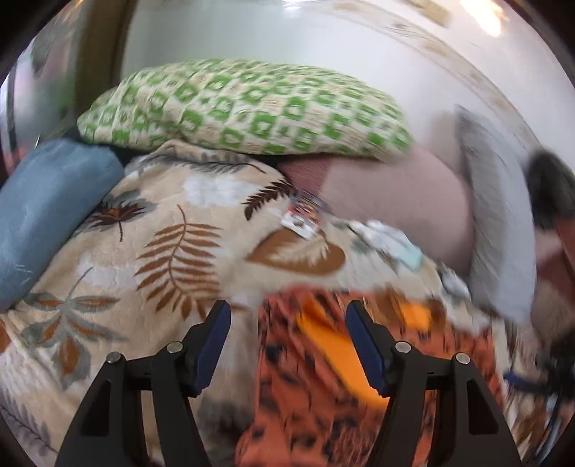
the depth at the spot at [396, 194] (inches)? Roughly 16.6 in from the viewpoint.
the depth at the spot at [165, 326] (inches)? Roughly 7.4 in from the viewpoint.
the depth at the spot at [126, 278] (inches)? Roughly 8.0 in from the viewpoint.
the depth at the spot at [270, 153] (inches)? Roughly 15.2 in from the viewpoint.
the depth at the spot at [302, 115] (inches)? Roughly 12.5 in from the viewpoint.
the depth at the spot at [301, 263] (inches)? Roughly 12.4 in from the viewpoint.
